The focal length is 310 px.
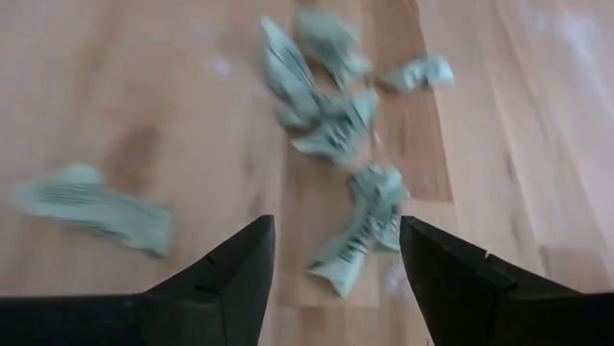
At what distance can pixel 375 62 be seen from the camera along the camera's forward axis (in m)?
0.186

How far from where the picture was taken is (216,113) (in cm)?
15.0

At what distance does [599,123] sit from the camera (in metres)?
0.205

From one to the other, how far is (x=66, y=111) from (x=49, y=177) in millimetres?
32

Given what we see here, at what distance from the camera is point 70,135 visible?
5.18 inches

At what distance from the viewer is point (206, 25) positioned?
0.172 metres

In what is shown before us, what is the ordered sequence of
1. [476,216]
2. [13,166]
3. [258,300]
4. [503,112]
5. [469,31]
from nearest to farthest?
[258,300] < [13,166] < [476,216] < [503,112] < [469,31]

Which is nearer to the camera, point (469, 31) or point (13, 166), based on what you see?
point (13, 166)

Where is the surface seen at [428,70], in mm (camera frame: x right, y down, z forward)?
(69, -61, 183)

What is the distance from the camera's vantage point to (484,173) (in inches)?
6.61

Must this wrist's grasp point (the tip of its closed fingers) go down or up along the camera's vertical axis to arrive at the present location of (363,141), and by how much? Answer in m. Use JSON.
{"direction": "up", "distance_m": 0.035}

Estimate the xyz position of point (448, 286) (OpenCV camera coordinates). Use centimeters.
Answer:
(3.3, 2.7, 7.6)

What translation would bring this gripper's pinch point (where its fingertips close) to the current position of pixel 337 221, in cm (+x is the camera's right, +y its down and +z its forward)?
(0.1, 0.3, 3.1)

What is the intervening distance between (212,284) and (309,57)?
0.142 meters

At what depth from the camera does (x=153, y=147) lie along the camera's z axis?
137 mm

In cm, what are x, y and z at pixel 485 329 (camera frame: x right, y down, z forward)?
(3.6, 3.1, 6.3)

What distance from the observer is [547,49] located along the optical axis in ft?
0.746

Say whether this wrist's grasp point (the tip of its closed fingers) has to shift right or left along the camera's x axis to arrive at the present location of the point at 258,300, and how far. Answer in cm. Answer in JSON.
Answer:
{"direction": "left", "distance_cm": 2.5}

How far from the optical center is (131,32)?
0.160 meters

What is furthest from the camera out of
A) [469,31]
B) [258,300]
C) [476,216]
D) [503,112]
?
[469,31]

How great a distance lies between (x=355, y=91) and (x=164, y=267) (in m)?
0.127

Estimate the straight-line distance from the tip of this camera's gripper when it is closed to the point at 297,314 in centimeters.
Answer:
4.1

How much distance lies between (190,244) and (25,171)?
2.80 inches

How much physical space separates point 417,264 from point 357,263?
0.045 meters

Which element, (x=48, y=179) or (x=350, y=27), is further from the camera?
(x=350, y=27)

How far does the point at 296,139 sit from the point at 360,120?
32mm

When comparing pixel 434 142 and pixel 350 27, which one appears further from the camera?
pixel 350 27
